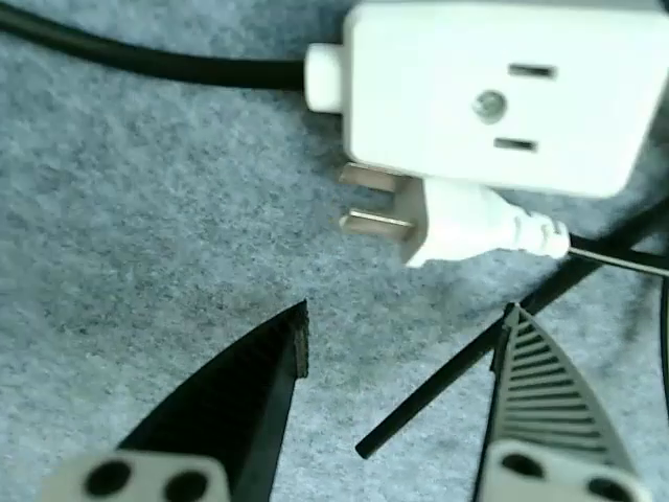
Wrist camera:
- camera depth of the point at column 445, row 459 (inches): 7.2
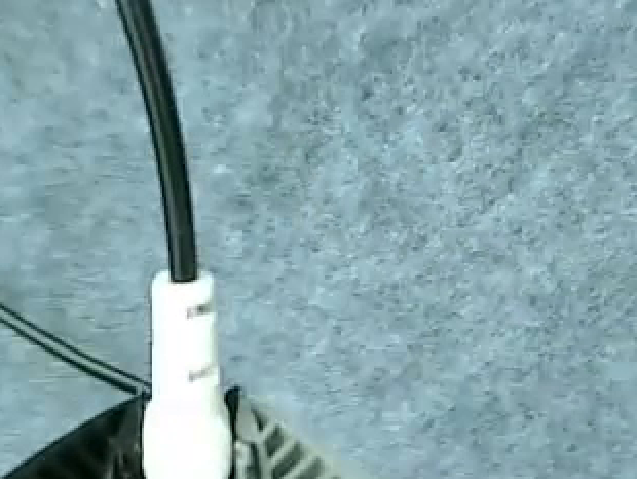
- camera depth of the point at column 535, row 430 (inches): 8.7
